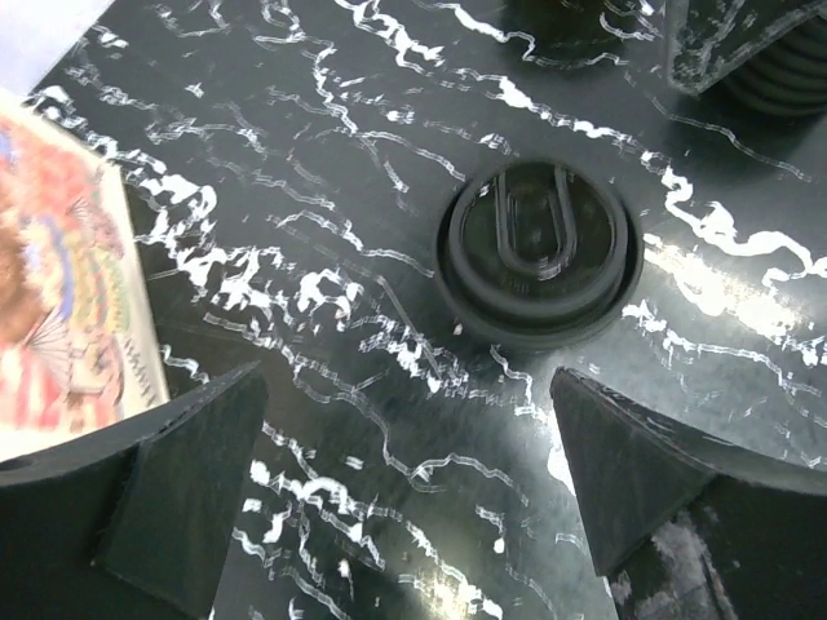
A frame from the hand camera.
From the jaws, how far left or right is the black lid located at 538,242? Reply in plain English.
Probably 2.0 inches to the right.
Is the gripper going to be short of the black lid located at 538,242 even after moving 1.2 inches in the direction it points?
yes
